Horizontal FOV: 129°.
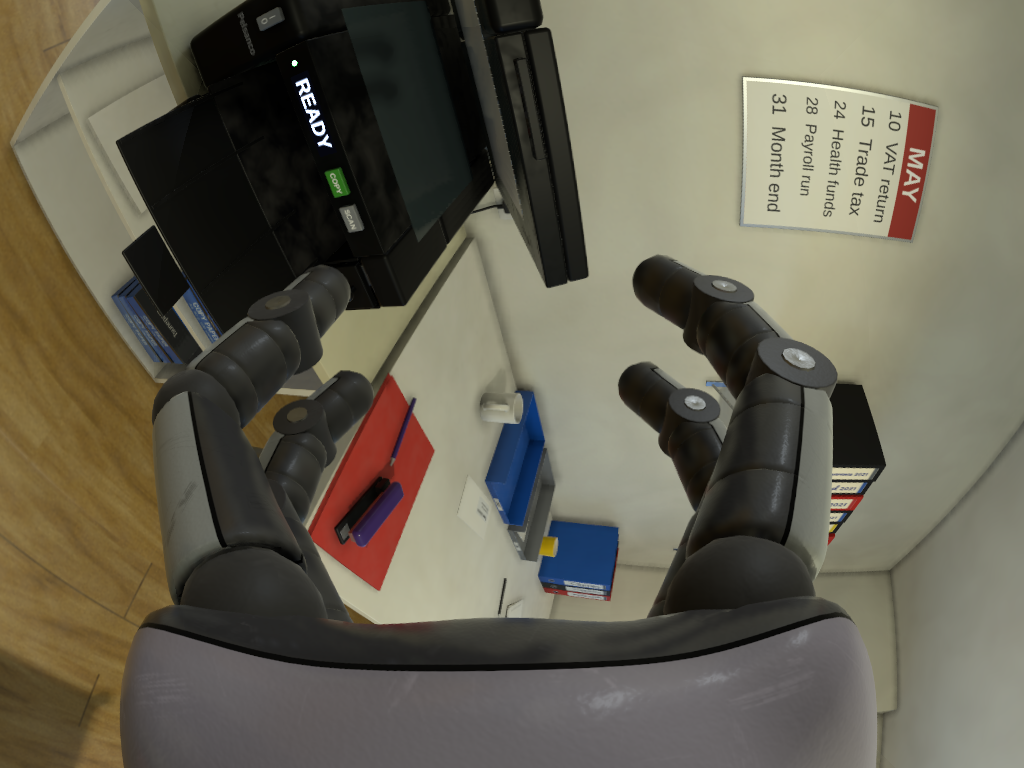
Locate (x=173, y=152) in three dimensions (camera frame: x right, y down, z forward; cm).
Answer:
(-30.3, -20.8, 29.2)

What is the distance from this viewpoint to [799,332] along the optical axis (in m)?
1.028

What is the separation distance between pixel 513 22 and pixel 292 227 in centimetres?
32.1

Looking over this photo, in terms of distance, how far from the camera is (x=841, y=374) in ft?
3.520

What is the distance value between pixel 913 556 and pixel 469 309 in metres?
2.472

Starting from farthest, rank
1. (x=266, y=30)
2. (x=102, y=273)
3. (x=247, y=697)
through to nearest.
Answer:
(x=102, y=273) > (x=266, y=30) > (x=247, y=697)

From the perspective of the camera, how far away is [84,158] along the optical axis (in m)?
0.633

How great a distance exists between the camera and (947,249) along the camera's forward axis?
2.323ft

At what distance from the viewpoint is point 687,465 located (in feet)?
0.367

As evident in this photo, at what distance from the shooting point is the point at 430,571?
93.6 centimetres

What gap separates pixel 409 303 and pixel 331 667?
34.31 inches

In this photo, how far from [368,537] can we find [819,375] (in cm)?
66.8

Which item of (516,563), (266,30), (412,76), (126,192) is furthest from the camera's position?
(516,563)

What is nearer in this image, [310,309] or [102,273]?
[310,309]

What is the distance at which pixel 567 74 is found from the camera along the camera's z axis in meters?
0.754

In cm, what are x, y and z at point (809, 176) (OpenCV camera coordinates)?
(62.1, -43.3, 74.2)

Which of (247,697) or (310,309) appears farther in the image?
(310,309)

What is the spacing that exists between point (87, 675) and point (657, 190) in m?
1.832

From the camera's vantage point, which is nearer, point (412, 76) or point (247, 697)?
point (247, 697)

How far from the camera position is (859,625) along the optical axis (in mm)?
1667

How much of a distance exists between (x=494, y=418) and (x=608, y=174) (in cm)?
65.5

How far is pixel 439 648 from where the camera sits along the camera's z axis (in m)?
0.033

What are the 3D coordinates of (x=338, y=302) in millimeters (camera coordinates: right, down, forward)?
(-47, -22, 115)
